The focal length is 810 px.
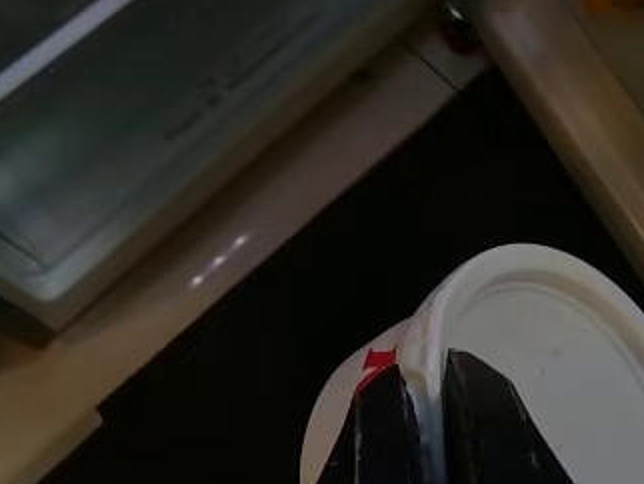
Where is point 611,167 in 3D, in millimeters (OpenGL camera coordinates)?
(229, 59, -630)

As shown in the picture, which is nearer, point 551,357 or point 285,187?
point 551,357

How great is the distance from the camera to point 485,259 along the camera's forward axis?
0.130 meters

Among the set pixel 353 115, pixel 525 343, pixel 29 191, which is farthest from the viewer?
pixel 353 115

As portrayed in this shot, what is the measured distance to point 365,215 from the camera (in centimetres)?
71.3

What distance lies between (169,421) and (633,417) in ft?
1.821

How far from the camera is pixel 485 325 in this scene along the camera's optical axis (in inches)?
5.48

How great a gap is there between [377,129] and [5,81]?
14.73 inches

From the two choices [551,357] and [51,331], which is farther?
[51,331]

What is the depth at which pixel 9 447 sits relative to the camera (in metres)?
0.657

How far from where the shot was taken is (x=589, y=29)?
0.433m

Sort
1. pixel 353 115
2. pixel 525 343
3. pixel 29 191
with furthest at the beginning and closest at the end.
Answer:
pixel 353 115
pixel 29 191
pixel 525 343

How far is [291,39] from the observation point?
64.6 cm

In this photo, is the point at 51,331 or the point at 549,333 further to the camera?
the point at 51,331

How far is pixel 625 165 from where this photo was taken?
2.048 ft

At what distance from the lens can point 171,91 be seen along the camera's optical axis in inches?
23.45

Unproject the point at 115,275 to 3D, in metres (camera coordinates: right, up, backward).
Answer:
(-0.167, -0.026, -0.663)

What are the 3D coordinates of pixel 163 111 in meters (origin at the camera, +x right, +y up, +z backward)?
(-0.118, 0.098, -0.608)

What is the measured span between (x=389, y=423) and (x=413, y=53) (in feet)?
2.307

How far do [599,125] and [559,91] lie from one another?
0.044 metres

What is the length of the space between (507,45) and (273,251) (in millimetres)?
267

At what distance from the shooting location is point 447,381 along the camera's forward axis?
0.325 ft

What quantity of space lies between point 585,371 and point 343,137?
1.973ft
